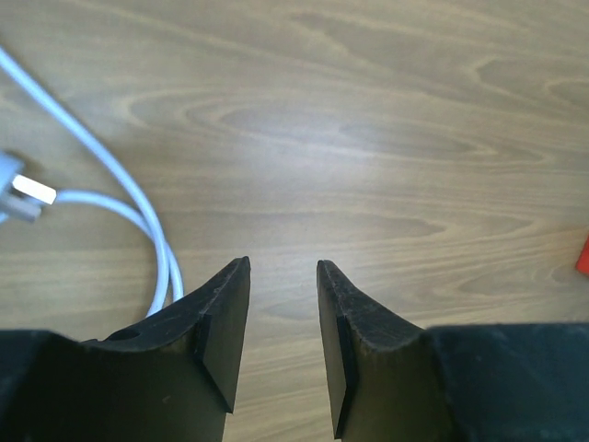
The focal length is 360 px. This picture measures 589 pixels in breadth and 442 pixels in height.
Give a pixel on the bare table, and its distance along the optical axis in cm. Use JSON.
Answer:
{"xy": [386, 137], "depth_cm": 30.3}

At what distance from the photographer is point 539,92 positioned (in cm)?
37.0

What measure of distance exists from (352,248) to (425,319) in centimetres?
12.5

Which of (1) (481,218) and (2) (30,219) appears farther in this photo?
(1) (481,218)

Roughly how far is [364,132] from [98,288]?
22.8 cm

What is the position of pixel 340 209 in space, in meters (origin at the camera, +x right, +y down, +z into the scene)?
(0.035, -0.014, 0.298)

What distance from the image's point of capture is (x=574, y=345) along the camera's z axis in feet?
0.11

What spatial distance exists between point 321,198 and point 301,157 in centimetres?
3.7

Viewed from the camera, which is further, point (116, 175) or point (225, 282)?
point (116, 175)

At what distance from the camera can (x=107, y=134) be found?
0.721 feet

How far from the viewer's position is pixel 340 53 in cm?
27.2

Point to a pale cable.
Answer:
[144, 206]

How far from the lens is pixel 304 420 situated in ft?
1.06

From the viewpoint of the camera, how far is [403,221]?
32.8 cm

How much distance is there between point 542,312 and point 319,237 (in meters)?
0.34

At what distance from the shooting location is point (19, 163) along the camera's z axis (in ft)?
0.62

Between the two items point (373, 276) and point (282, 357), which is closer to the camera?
point (282, 357)

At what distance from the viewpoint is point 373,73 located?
28.7 centimetres

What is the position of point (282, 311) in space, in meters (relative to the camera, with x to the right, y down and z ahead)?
(-0.012, 0.069, 0.293)
